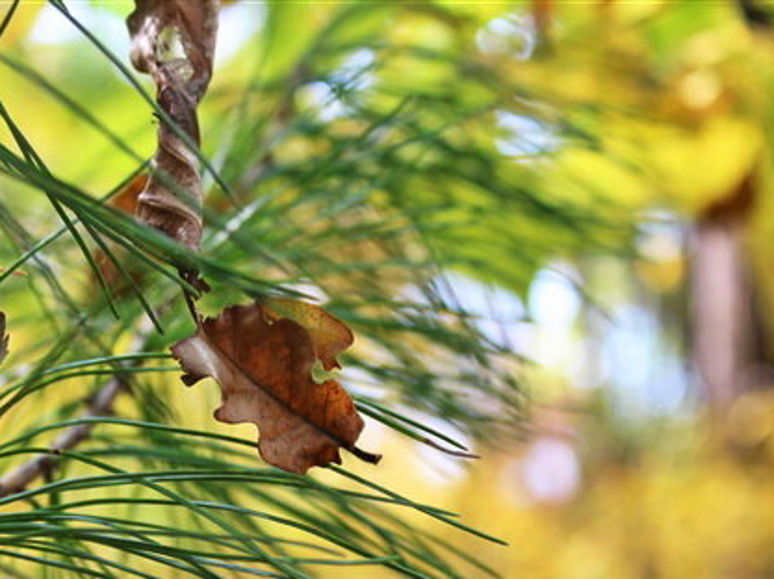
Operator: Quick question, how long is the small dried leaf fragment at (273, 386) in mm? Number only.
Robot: 50
